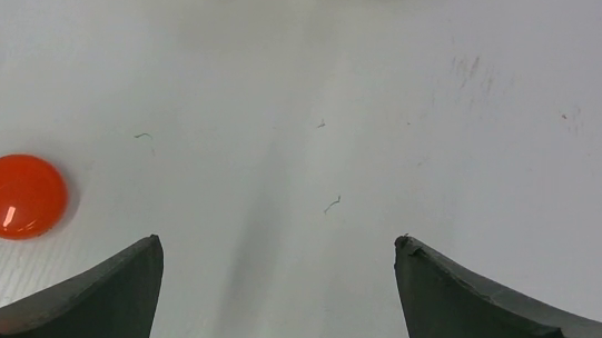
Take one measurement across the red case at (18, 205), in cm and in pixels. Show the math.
Physical size ≈ 4.8 cm
Endpoints: (18, 155), (18, 239)
Size in pixels = 239 - 155 = 84 px
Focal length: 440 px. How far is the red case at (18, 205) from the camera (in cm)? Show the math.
Distance = focal length · physical size / size in pixels = 440 · 4.8 / 84 = 25.1 cm
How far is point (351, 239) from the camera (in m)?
0.30
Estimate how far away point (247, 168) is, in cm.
29.3
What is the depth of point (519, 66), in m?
0.38
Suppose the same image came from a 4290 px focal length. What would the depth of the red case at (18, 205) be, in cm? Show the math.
Distance = focal length · physical size / size in pixels = 4290 · 4.8 / 84 = 245.1 cm
